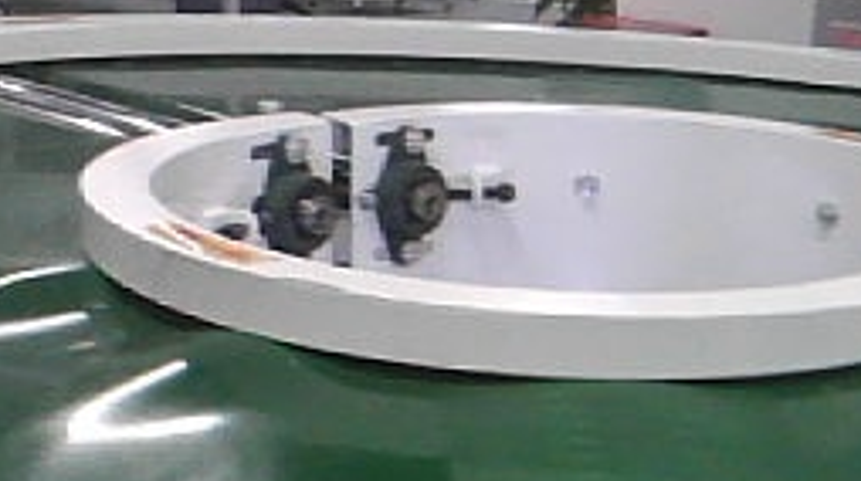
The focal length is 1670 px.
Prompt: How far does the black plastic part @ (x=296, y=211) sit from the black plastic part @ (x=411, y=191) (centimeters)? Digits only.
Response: 10.9

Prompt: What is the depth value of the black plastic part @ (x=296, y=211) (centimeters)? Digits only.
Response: 113.1

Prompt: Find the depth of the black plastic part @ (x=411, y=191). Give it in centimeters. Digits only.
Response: 121.2

